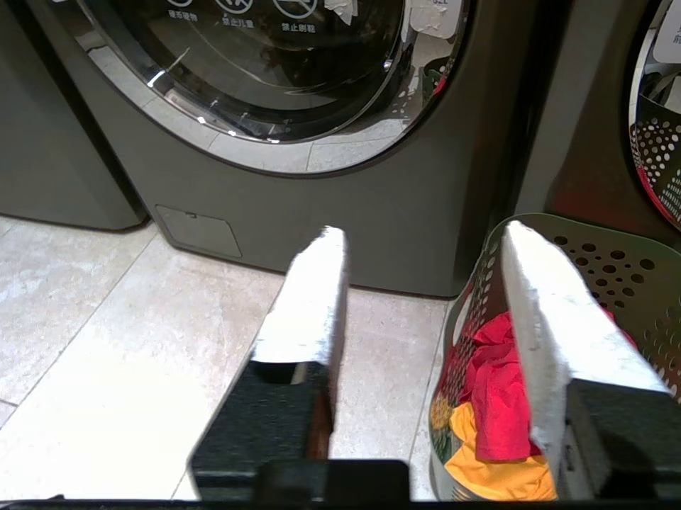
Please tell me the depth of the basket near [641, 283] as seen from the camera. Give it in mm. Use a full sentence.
The basket near [641, 283] appears at a camera distance of 603 mm.
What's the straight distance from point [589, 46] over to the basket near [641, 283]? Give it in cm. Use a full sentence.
The real-world distance between point [589, 46] and the basket near [641, 283] is approximately 34.0 cm.
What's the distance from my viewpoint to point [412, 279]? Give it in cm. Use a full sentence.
From where the picture was taken, point [412, 279] is about 84.9 cm away.
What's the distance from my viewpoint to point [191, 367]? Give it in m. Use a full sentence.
The estimated depth of point [191, 367] from the camera is 0.851 m.
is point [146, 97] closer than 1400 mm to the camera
yes
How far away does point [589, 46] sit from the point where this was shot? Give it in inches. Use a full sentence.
Point [589, 46] is at a depth of 17.7 in.
